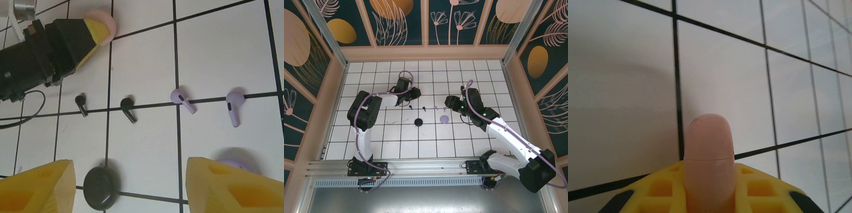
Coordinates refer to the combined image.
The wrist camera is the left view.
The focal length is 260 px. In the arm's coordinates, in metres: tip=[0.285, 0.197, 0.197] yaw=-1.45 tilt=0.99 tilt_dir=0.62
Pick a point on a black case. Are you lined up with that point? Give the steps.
Black case: pixel (100, 187)
Spot straight below the gripper: (254, 171)
Offset right in the picture ≈ -0.166 m
Offset up in the picture ≈ -0.015 m
Picture right, in the arm's axes = (cos(yaw), sin(yaw)) = (cos(-1.45), sin(-1.45)) = (0.121, -0.993)
Picture up, in the arm's axes = (-sin(yaw), cos(yaw)) = (0.993, 0.121)
Move = offset right × picture right + offset up × picture up = -0.166 × (0.121, -0.993) + (-0.015) × (0.993, 0.121) = (-0.035, 0.163) m
New position = tip + move = (0.285, 0.197) + (-0.035, 0.163) = (0.250, 0.360) m
Distance to move = √((-0.035)² + 0.163²) = 0.167 m
Lined up (within 0.02 m)? 0.167 ≥ 0.02, so no
